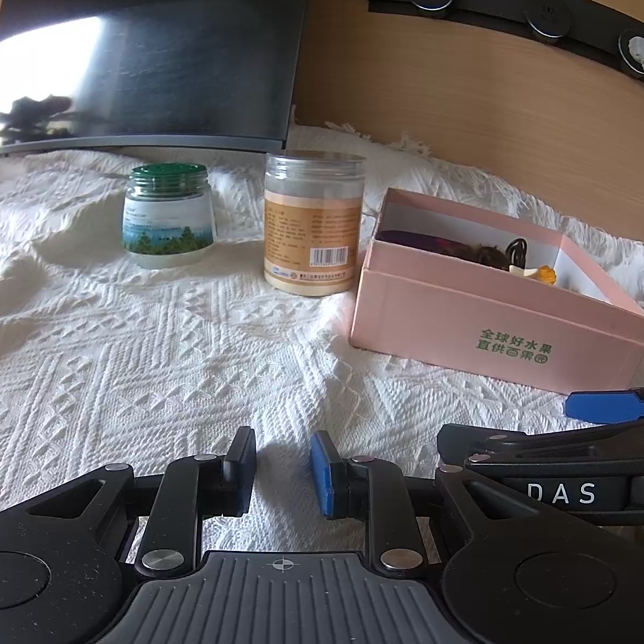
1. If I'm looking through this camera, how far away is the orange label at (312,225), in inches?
10.4 in.
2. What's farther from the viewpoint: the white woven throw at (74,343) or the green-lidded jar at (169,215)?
The green-lidded jar, it's more distant.
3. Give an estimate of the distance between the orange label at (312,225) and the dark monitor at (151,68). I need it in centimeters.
It's about 37.6 cm.
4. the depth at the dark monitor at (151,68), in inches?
I'd say 16.4 in.
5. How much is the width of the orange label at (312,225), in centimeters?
I'd estimate 6.8 cm.
